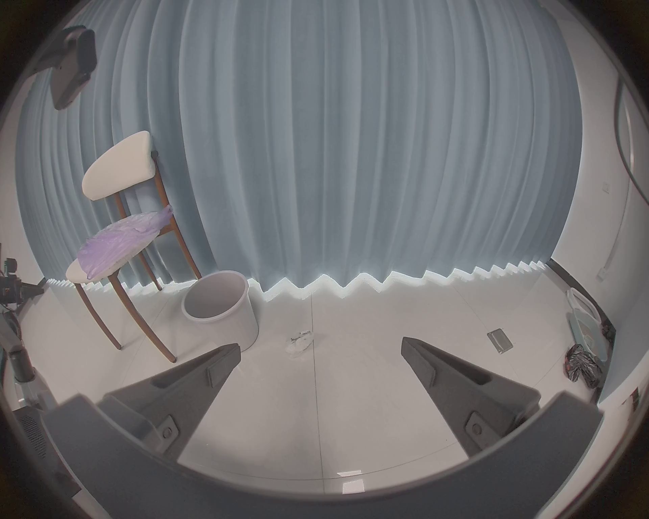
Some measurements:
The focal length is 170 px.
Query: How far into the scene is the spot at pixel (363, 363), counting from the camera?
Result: about 0.548 metres
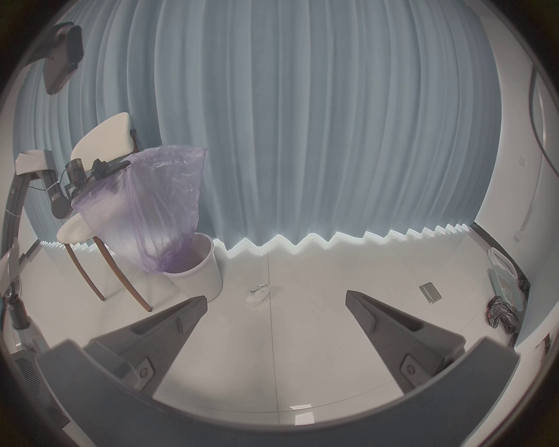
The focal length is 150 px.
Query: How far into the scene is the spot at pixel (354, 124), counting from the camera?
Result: about 0.499 metres
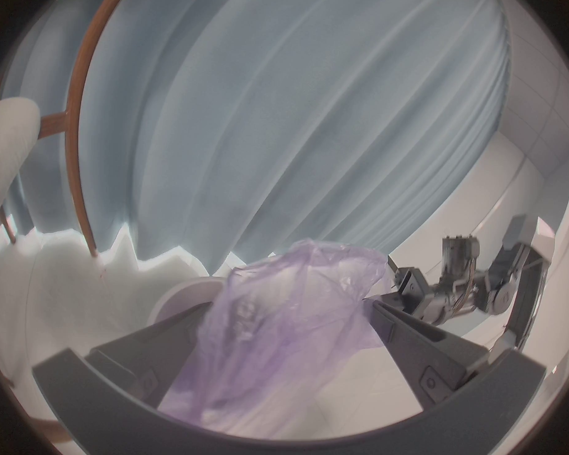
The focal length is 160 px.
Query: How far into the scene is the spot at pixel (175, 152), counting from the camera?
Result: about 0.226 metres
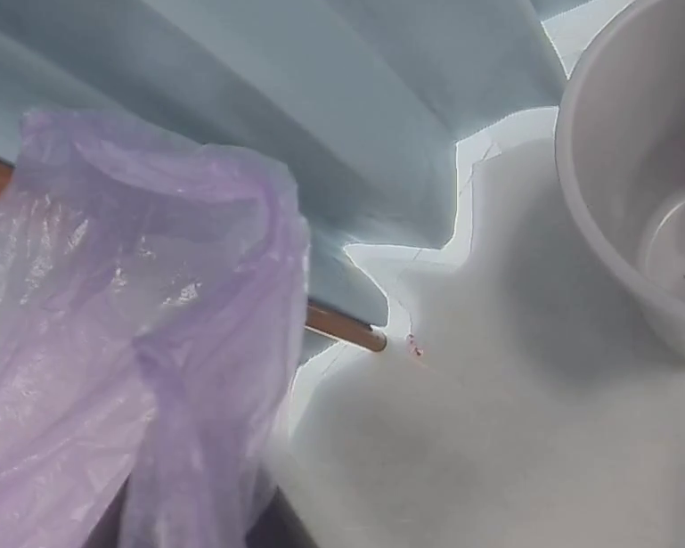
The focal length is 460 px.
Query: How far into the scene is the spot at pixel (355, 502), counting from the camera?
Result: about 0.544 metres
